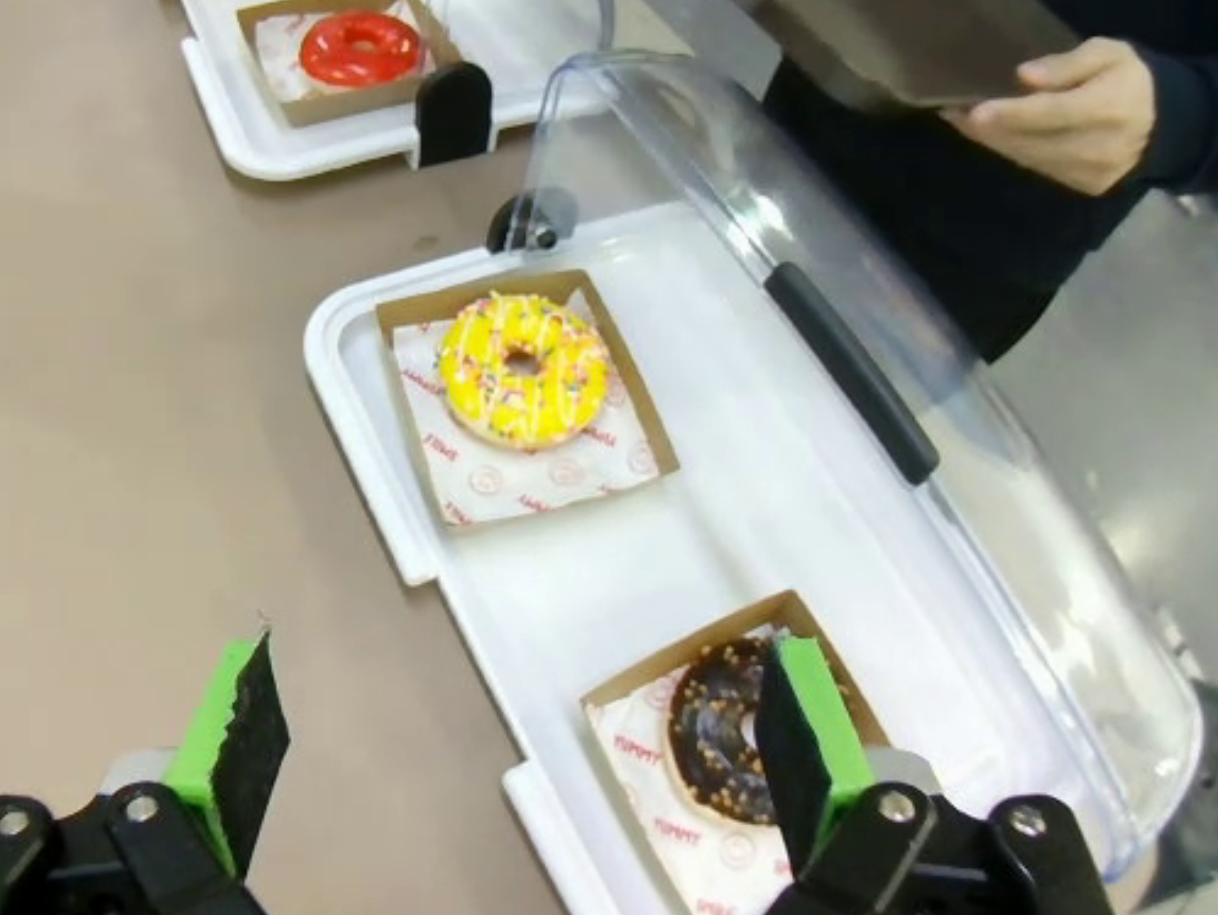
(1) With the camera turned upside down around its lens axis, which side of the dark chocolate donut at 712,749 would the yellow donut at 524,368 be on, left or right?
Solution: right
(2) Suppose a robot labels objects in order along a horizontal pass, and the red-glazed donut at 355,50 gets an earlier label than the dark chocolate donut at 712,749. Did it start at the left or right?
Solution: left
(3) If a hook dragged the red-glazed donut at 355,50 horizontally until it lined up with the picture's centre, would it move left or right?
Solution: right
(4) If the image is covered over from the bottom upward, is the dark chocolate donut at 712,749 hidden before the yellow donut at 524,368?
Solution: yes
